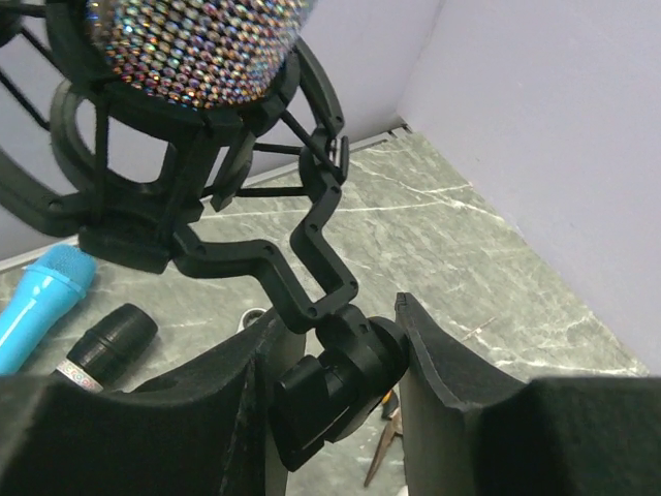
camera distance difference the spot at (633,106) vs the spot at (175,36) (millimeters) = 317
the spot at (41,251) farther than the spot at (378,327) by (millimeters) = 344
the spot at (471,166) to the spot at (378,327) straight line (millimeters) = 536
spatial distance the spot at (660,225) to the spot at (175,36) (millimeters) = 494
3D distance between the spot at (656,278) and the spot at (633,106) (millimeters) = 181
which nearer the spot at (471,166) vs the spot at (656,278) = spot at (656,278)
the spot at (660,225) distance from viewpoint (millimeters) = 424
